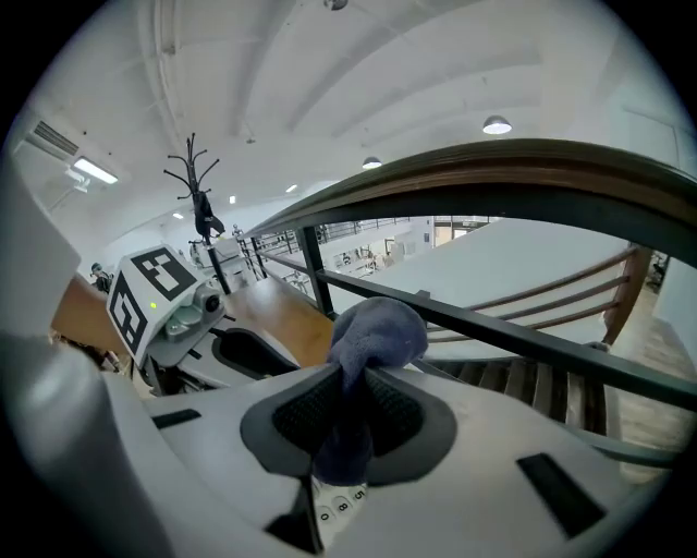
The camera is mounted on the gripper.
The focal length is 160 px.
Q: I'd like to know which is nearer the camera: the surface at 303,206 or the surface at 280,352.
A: surface at 280,352
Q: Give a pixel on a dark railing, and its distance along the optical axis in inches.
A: 490,327, 8 in
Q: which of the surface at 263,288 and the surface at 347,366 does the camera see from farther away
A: surface at 263,288
